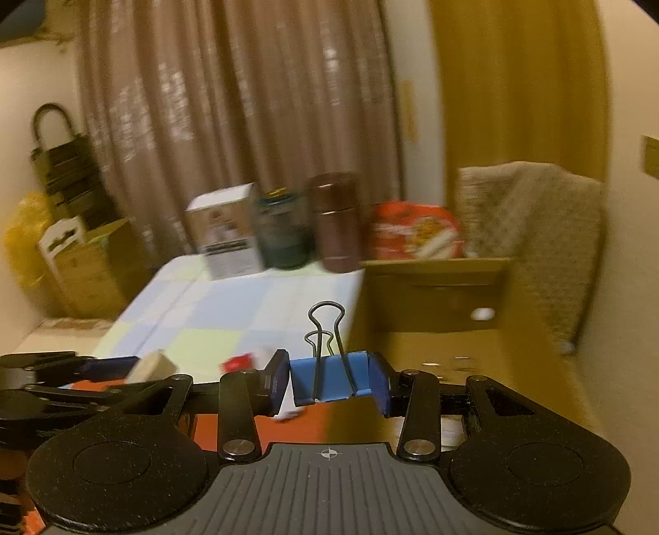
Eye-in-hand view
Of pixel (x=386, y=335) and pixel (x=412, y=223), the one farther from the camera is pixel (x=412, y=223).
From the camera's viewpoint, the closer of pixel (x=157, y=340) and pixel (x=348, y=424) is pixel (x=348, y=424).
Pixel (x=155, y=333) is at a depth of 55.8 centimetres.
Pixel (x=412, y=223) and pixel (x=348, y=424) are 43.5 centimetres apart.
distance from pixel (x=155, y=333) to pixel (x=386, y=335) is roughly 45.0 centimetres
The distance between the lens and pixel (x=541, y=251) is 61.5 centimetres.
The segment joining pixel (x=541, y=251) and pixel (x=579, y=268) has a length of 14.2 centimetres.
